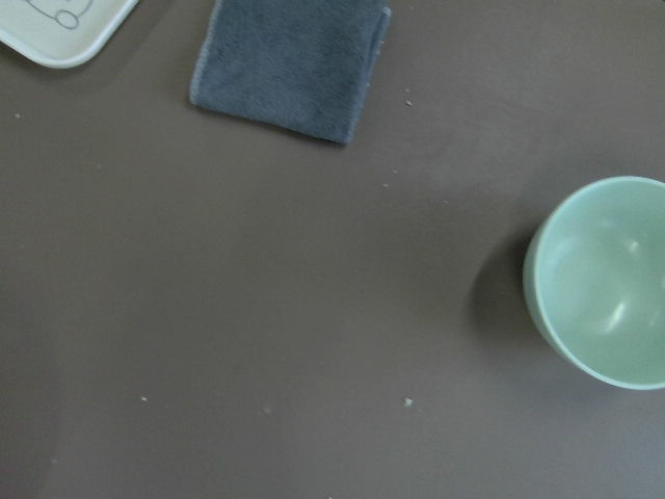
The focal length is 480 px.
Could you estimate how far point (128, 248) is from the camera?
1.110ft

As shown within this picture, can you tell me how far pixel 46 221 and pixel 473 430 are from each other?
0.333 meters

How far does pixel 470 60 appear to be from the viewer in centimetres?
37.4

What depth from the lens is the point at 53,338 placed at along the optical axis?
327 millimetres

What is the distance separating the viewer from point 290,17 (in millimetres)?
359

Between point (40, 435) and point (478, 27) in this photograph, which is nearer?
point (40, 435)

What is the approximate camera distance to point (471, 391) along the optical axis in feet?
1.114

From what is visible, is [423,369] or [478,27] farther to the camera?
[478,27]

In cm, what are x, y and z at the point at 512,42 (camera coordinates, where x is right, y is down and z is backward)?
(14.1, -16.2, -37.9)

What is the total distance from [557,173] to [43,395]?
1.310ft

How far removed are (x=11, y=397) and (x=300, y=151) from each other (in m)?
0.259

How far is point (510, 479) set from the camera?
13.10 inches

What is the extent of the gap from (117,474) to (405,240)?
0.252 meters

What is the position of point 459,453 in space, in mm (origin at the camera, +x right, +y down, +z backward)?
(87, 143, -333)

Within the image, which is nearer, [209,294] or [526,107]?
[209,294]

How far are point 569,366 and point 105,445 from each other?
326 millimetres

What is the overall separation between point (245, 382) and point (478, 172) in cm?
22.8

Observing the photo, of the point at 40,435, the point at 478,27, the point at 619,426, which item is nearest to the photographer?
the point at 40,435

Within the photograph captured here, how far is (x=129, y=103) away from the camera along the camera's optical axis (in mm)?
353

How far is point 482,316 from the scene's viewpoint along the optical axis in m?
0.347

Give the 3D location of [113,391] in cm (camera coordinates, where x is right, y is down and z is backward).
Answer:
(-14.9, 9.7, -32.4)

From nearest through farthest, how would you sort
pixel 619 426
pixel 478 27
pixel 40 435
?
pixel 40 435
pixel 619 426
pixel 478 27

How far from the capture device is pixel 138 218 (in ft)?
1.121
